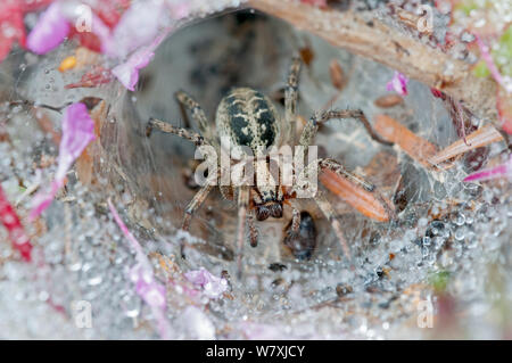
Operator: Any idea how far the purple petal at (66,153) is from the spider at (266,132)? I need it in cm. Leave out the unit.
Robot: 2.3
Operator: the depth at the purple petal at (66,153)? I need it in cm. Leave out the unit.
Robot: 6.4
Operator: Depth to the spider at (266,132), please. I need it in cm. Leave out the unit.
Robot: 7.8
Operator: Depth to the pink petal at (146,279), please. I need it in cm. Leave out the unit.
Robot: 6.5
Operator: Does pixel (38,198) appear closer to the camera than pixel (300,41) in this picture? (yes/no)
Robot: yes
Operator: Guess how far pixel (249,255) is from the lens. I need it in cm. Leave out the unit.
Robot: 7.3
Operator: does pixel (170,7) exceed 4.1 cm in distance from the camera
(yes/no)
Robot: yes
